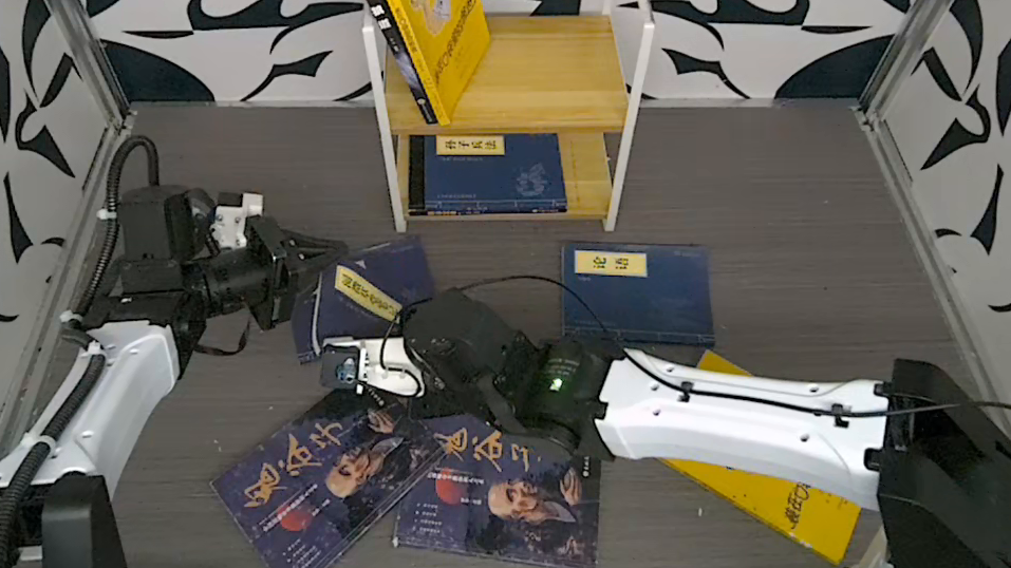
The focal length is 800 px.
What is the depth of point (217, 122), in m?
1.29
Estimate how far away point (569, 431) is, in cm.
57.6
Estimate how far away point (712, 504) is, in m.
0.86
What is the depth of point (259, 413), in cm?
92.4
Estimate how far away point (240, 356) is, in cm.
73.1
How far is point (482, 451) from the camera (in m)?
0.88
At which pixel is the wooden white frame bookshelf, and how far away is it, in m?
(544, 122), 0.942 m
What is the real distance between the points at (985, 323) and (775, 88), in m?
0.45
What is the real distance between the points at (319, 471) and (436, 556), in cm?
15.3
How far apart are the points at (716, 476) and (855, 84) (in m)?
0.71
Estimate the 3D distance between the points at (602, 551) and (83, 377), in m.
0.55
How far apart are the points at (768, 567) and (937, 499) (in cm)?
45.5
